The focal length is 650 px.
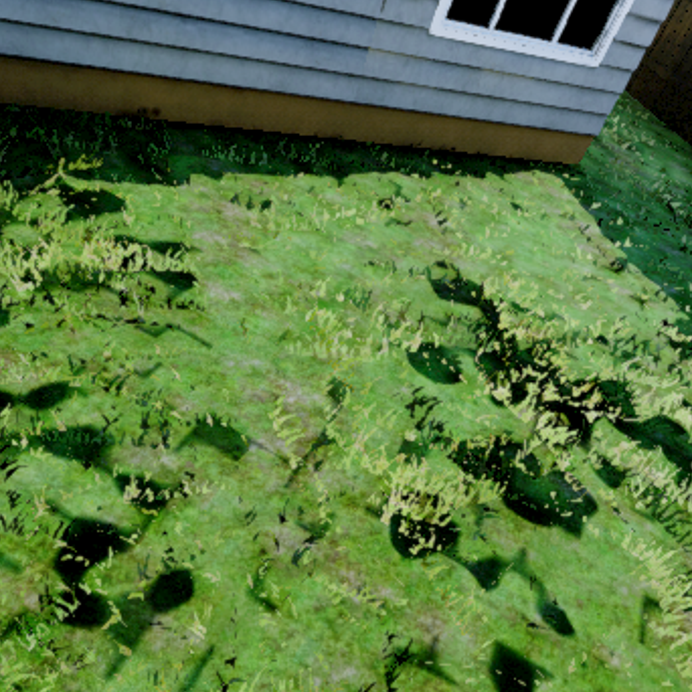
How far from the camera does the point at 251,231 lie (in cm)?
482

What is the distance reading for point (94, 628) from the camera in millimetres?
2696

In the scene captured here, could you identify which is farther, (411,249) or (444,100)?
(444,100)

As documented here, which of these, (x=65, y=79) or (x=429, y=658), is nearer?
(x=429, y=658)

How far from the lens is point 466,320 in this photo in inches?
177

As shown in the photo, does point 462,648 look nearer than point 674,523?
Yes

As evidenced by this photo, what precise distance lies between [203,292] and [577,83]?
15.1ft

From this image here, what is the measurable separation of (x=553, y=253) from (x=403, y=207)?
1447mm

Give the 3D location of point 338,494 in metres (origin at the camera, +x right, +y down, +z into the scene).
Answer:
(-0.03, 0.78, 3.44)

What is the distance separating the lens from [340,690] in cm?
277

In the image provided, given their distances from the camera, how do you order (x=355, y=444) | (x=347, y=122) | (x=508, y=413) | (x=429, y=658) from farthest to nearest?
(x=347, y=122) > (x=508, y=413) > (x=355, y=444) > (x=429, y=658)

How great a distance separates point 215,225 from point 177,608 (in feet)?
9.12

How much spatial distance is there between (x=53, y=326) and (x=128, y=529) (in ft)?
4.38

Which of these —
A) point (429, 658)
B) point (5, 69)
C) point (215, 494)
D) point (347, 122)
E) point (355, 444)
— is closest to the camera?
point (429, 658)

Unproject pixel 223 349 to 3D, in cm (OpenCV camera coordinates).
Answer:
(-73, 1, 394)

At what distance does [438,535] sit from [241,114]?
13.1 ft

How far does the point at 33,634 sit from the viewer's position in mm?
2592

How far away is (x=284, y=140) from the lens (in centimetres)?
571

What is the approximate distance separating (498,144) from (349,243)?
2691 mm

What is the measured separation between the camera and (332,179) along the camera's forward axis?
18.6 feet

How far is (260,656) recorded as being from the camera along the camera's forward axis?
110 inches

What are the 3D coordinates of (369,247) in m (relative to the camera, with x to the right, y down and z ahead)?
(0.19, -0.78, 5.10)

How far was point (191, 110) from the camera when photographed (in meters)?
5.47
